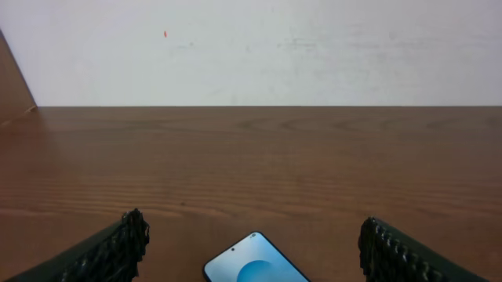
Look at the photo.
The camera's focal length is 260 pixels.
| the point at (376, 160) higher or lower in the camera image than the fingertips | Higher. |
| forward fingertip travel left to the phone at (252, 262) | 4.2 inches. |
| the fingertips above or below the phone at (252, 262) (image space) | Above. |
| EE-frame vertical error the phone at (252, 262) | Down 6.0 inches. |
